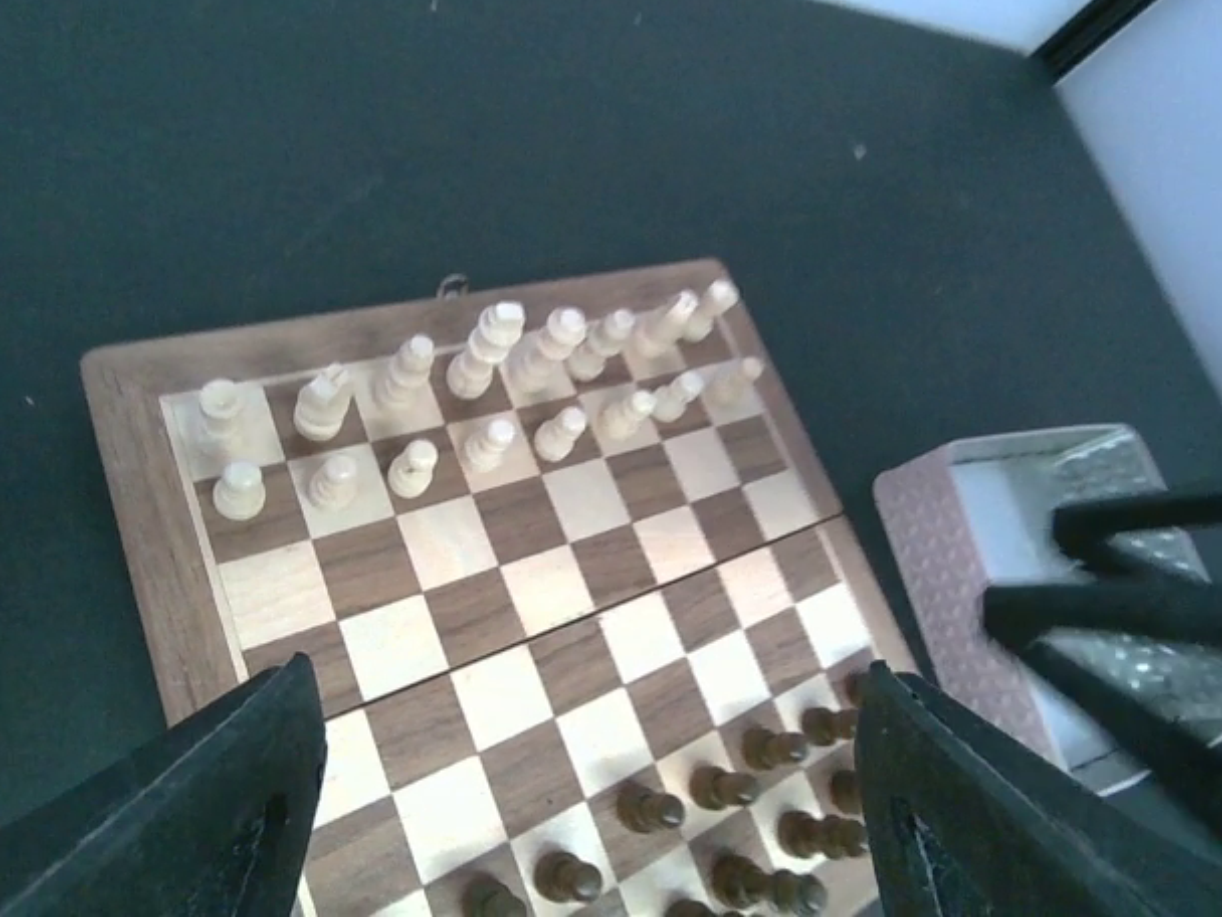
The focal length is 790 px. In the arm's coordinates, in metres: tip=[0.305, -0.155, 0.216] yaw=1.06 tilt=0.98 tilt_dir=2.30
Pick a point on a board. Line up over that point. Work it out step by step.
Board: at (404, 596)
Spot straight below the gripper: (343, 777)
Gap right in the image ≈ 0.013 m
Gap up in the image ≈ 0.059 m
Image right, in the arm's axes = (cos(yaw), sin(yaw)) = (cos(1.06), sin(1.06)) = (0.489, 0.872)
Image up, in the arm's axes = (-sin(yaw), cos(yaw)) = (-0.872, 0.489)
Move = gap right × image right + gap up × image up = 0.013 × (0.489, 0.872) + 0.059 × (-0.872, 0.489) = (-0.045, 0.040) m
New position = tip + move = (0.305, -0.155) + (-0.045, 0.040) = (0.260, -0.115) m
Length of the move = √((-0.045)² + 0.040²) = 0.060 m
Lined up already (within 0.02 m)? 0.060 ≥ 0.02, so no
